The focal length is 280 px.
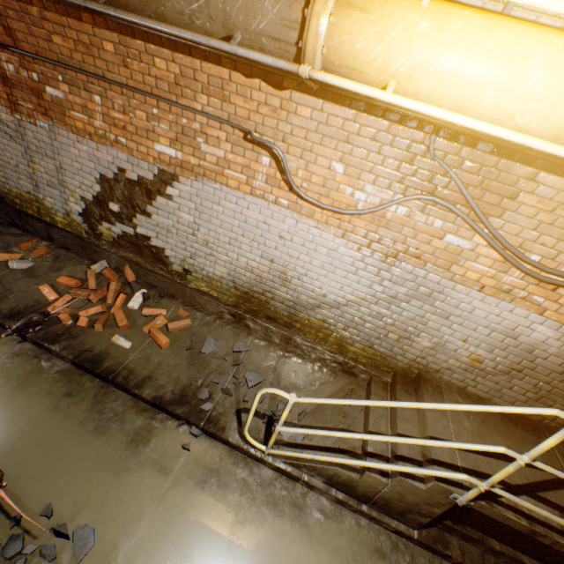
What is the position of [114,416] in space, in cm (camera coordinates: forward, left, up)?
(317, 189, -151)

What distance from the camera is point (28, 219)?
4617 mm

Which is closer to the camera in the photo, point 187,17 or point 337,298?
point 187,17

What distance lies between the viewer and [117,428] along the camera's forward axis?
121 inches

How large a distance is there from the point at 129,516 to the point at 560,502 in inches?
158

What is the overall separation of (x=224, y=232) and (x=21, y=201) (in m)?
3.71

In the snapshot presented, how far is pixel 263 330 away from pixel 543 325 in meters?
3.22

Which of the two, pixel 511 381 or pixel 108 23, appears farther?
pixel 511 381

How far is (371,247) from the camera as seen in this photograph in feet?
10.3

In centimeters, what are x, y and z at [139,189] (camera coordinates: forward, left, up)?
(378, 191, 123)

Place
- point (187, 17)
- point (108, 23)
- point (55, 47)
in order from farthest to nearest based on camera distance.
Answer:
1. point (55, 47)
2. point (108, 23)
3. point (187, 17)

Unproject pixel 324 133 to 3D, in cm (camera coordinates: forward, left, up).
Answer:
(269, -41, 142)

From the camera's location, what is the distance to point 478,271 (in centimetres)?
290

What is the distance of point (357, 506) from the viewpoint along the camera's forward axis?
2980 mm

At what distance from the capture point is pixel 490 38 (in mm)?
1401

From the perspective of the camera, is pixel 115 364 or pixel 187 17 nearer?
pixel 187 17

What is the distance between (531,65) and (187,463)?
4.06 m

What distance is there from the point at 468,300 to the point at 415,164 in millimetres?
1603

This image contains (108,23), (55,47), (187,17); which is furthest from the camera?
(55,47)

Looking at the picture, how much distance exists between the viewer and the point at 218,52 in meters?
2.19

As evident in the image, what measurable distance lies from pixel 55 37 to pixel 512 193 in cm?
489

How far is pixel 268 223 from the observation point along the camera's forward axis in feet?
11.2

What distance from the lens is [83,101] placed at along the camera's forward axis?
3.42m
